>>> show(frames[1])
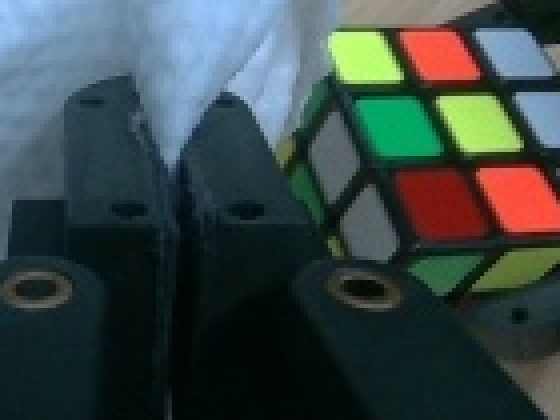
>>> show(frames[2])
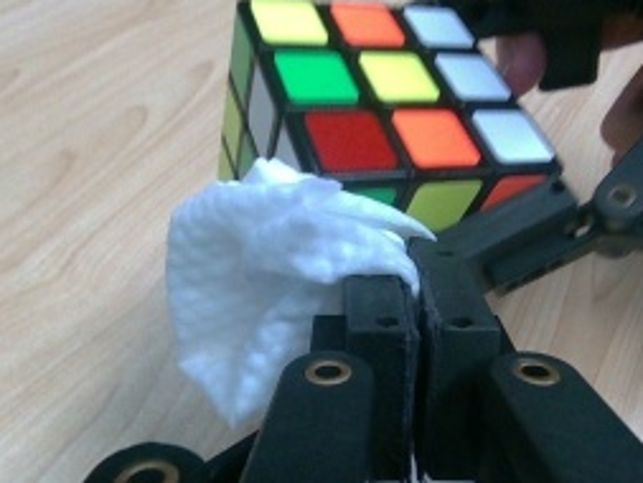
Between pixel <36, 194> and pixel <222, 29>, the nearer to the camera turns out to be pixel <36, 194>.
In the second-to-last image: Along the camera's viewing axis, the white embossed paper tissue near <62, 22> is 0.098 m out.
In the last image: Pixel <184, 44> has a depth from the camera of 0.307 m.
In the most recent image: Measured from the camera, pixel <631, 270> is 0.237 m away.
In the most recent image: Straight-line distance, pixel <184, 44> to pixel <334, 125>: 0.235 m.
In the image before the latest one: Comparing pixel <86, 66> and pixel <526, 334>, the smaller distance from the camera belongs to pixel <86, 66>.
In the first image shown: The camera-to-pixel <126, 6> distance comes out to 0.099 m.
